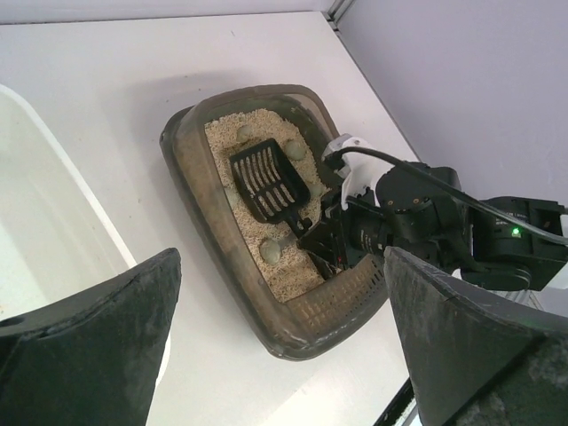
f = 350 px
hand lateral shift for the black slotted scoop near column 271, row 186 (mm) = left by 19
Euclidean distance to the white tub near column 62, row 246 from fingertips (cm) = 33.0
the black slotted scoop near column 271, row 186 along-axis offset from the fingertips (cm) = 27.7
